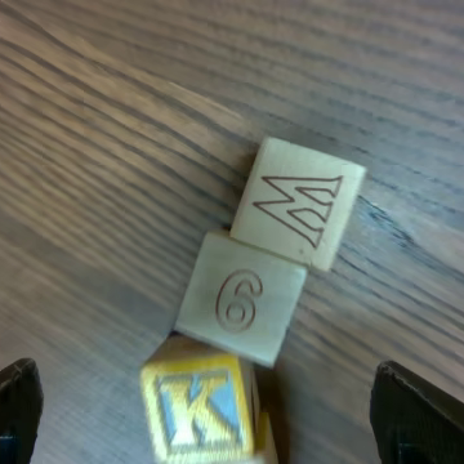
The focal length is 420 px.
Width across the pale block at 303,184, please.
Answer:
Just about 2.9 centimetres.
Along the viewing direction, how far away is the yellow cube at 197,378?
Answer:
11.9 centimetres, roughly.
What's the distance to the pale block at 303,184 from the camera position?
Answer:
Somewhere near 11.3 centimetres.
